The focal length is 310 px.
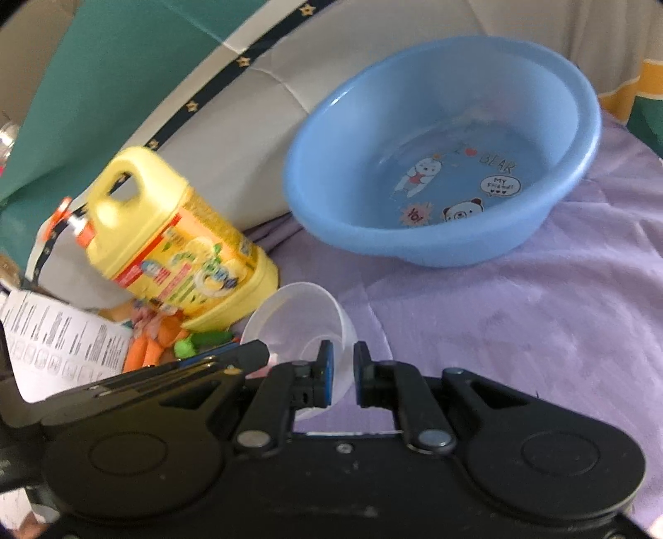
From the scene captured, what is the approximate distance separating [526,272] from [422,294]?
86 millimetres

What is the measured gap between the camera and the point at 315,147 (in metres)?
0.29

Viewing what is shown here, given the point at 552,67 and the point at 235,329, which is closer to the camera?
the point at 552,67

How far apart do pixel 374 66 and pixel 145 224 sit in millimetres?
287

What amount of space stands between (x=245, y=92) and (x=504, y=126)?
29.8 cm

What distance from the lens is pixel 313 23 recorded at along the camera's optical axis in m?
0.24

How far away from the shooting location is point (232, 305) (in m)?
0.33

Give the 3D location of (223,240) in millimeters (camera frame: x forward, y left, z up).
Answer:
(289, 117, 34)

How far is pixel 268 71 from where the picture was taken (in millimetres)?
291

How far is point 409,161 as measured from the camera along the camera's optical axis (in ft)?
1.07

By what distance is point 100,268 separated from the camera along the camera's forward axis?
259mm

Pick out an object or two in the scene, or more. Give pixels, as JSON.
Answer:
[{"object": "printed paper sheet", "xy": [62, 336]}]

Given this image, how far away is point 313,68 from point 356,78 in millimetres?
52

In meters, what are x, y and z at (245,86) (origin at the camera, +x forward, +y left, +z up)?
(0.301, 0.115, 0.221)

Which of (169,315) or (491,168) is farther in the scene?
(169,315)

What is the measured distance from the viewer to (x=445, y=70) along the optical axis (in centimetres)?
26.8

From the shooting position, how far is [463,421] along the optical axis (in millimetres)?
68

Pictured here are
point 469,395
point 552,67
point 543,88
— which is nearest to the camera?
point 469,395
